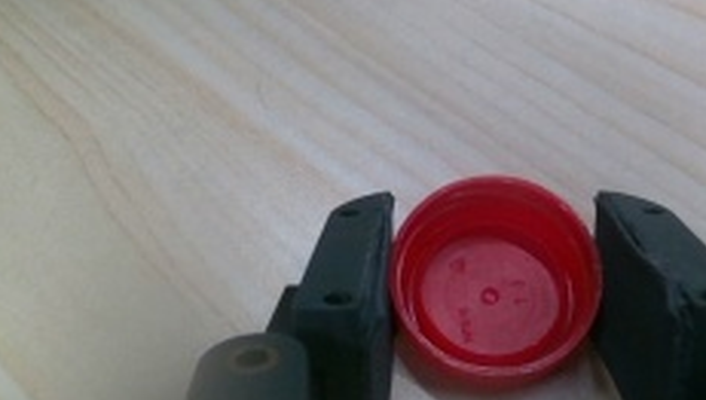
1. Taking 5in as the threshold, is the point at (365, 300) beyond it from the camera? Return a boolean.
false
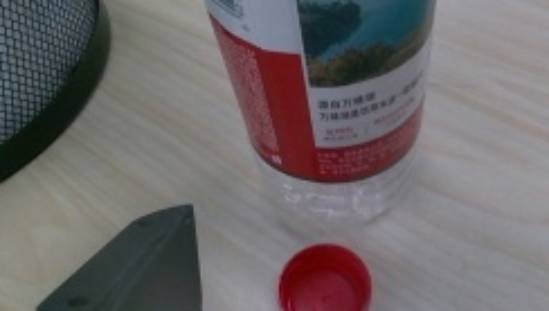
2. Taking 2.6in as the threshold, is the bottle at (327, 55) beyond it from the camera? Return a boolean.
true
